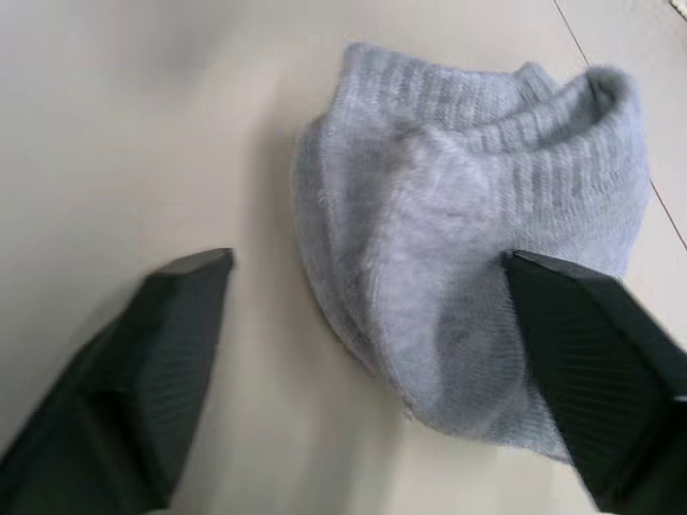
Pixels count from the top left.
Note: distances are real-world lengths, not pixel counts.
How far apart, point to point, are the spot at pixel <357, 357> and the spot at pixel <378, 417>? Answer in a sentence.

The straight-line distance between the spot at pixel <357, 357> and the spot at pixel <378, 417> is 1.5 centimeters.

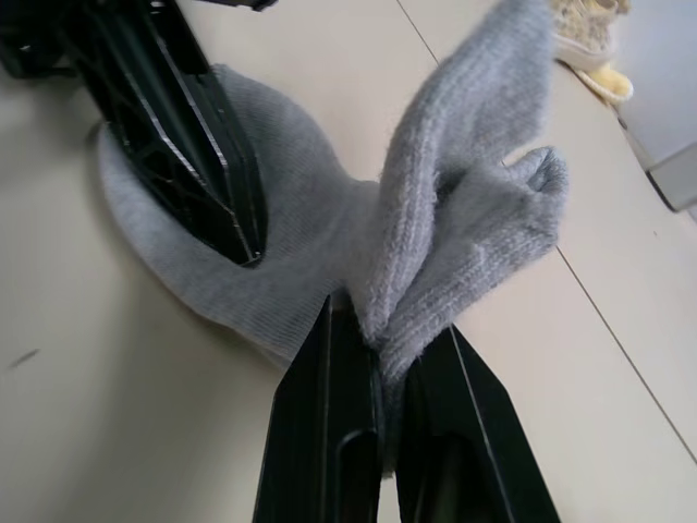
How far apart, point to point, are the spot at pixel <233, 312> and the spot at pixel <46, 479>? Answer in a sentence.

The straight-line distance between the spot at pixel <233, 312> and the spot at pixel <46, 479> is 5.4 centimeters.

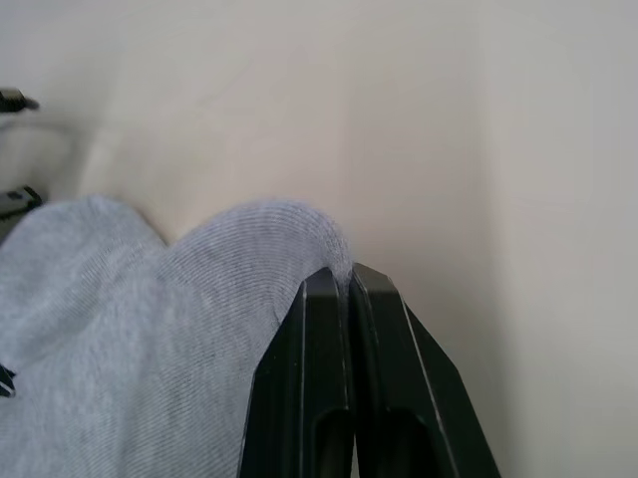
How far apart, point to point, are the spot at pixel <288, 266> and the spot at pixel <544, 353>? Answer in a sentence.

The straight-line distance between the spot at pixel <288, 266> and the spot at pixel <544, 353> is 6.9 centimeters.

